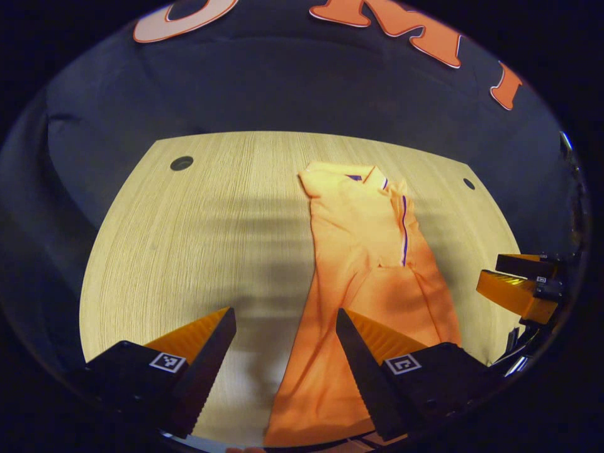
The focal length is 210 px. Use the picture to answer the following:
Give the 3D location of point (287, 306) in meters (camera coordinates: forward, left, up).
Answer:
(0.248, 0.017, -0.120)

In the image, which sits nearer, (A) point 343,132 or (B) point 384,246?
(B) point 384,246

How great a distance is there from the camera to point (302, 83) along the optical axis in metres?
0.332

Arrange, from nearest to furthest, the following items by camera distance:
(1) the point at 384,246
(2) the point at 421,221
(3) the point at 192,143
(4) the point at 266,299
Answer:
(4) the point at 266,299, (1) the point at 384,246, (2) the point at 421,221, (3) the point at 192,143

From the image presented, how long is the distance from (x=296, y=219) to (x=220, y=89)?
1.245ft

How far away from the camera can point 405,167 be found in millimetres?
464

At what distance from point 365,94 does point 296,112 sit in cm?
17.6

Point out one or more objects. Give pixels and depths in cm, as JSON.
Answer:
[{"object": "counter", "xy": [185, 239], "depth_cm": 28.6}]

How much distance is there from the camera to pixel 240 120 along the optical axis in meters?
0.421

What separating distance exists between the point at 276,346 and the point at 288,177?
330 mm

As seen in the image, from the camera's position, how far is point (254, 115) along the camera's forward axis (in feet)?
1.353

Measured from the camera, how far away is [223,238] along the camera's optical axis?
294mm

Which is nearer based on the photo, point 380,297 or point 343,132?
point 380,297

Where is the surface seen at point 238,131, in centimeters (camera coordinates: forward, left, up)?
(48.4, 17.2, 30.2)

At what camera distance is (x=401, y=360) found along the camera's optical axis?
67 millimetres

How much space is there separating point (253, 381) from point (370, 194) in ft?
1.275

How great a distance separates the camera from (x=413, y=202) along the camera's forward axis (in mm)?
386

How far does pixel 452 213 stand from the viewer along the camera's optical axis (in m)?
0.394
